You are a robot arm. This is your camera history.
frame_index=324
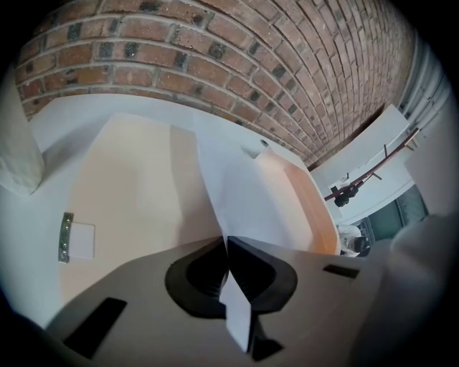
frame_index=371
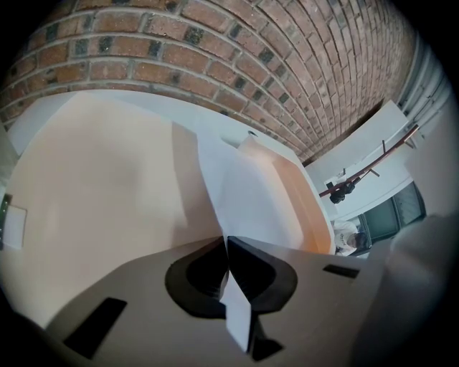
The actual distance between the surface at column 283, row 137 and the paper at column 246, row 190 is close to 550 mm.
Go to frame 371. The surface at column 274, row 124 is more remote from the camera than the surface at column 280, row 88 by 170 mm.
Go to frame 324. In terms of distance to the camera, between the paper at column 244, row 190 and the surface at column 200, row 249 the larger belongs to the paper at column 244, row 190.
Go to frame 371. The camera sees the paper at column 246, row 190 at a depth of 204 mm.
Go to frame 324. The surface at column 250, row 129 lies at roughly 418 mm from the camera.
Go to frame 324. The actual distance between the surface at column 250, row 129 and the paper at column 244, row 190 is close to 329 mm.
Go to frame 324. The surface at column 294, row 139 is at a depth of 564 mm.
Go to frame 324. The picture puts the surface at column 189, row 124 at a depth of 221 mm.
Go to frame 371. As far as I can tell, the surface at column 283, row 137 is 571 mm from the camera.
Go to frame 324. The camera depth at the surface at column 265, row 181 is 258 mm.
